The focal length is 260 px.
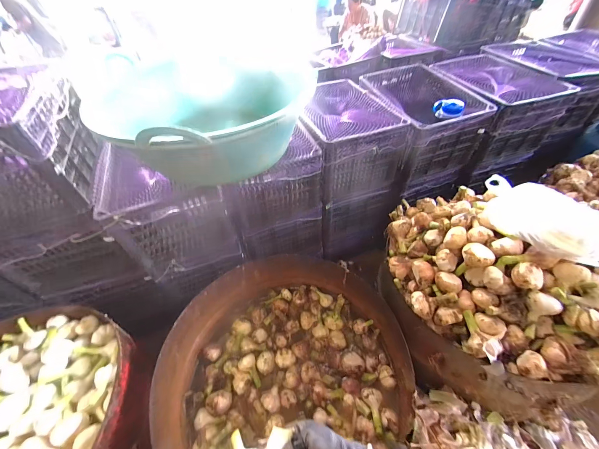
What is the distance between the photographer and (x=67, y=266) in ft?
2.487

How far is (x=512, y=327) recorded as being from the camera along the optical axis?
53.7 centimetres

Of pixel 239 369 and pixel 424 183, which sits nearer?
pixel 239 369

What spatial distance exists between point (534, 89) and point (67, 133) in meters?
1.747

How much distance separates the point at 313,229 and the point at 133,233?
24.48 inches

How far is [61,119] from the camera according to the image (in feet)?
2.207

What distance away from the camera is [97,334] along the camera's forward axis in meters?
0.690

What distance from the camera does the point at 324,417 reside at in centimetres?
65.0

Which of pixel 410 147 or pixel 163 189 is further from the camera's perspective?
pixel 410 147

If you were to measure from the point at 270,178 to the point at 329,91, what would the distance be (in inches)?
22.57

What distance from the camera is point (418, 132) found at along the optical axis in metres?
0.884

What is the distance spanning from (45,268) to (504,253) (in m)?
1.183

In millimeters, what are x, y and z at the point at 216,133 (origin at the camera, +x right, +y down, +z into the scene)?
(-155, -170, 479)

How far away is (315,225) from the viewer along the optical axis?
104.4 cm

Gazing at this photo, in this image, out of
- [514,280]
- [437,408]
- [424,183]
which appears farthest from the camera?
[424,183]

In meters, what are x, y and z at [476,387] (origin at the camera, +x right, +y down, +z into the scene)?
(0.478, 0.441, 0.694)

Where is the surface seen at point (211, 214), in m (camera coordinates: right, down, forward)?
(-0.258, -0.030, 0.755)

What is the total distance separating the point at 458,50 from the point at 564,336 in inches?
72.23

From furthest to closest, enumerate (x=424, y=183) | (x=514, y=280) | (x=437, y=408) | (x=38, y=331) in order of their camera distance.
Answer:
(x=424, y=183)
(x=38, y=331)
(x=437, y=408)
(x=514, y=280)

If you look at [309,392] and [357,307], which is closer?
[309,392]

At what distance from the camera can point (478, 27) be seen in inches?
61.26

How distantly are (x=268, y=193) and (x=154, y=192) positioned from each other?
0.313 metres

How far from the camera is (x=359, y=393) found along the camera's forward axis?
2.233 ft
